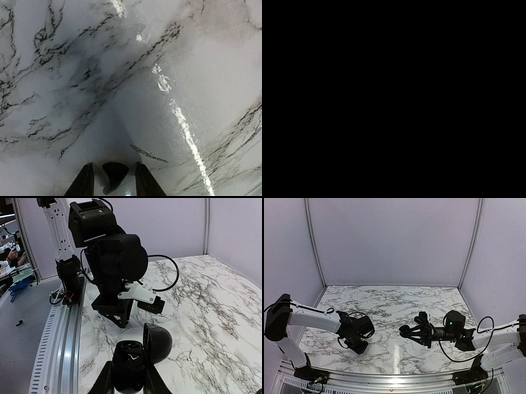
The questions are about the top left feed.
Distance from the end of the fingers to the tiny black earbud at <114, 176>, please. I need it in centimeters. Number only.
0.4

